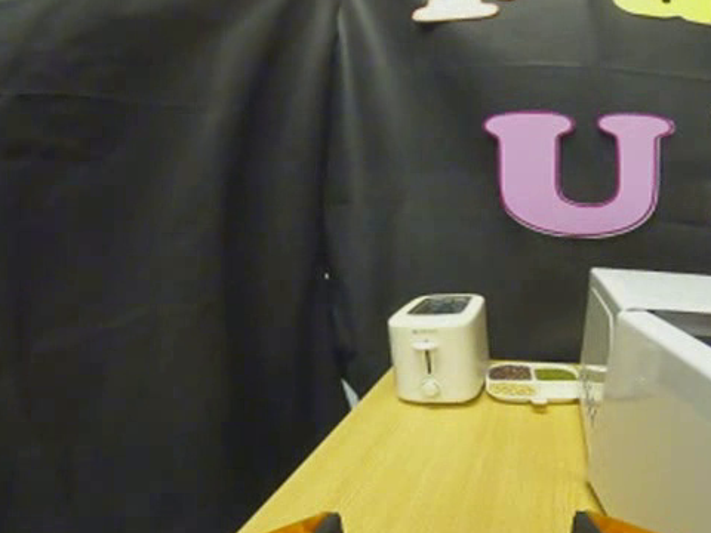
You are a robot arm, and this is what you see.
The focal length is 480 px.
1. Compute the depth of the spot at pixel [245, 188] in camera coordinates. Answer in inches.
28.3 inches.
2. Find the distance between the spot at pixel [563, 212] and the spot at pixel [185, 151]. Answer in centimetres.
60.2 centimetres.
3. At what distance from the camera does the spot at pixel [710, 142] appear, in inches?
23.5 inches.
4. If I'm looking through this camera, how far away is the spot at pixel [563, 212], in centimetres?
74.2 centimetres.
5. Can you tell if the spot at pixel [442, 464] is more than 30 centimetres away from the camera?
Yes.
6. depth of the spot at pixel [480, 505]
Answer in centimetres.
38.4 centimetres.
